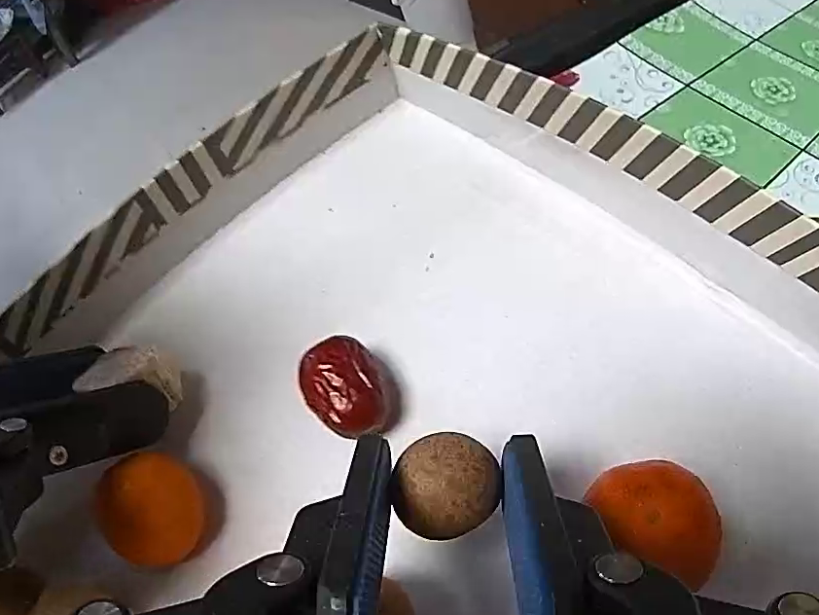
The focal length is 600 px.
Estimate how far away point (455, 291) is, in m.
0.178
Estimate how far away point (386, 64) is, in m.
0.221
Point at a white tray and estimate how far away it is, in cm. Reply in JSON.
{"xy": [528, 294], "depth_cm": 17.3}
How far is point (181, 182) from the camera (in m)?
0.191
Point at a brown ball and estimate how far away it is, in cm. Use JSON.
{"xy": [447, 484], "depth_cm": 11.0}
